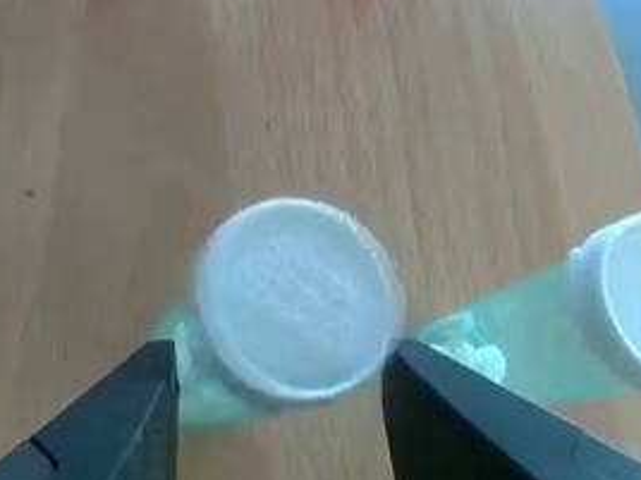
farthest of the spot at pixel x=386, y=115 and the spot at pixel x=127, y=149: The spot at pixel x=386, y=115
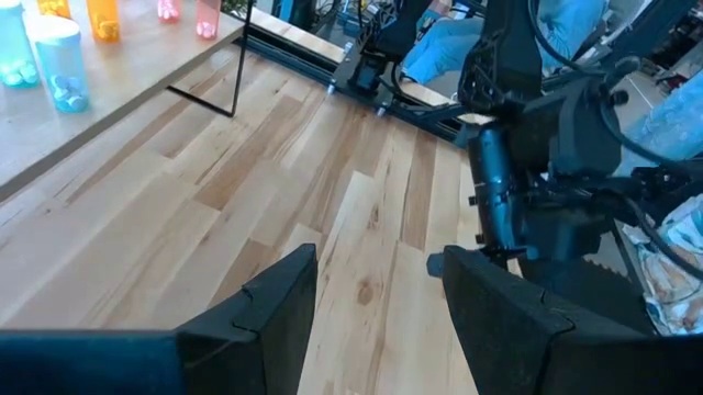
farthest of the spot at pixel x=337, y=181 and the spot at pixel x=365, y=271: The spot at pixel x=337, y=181
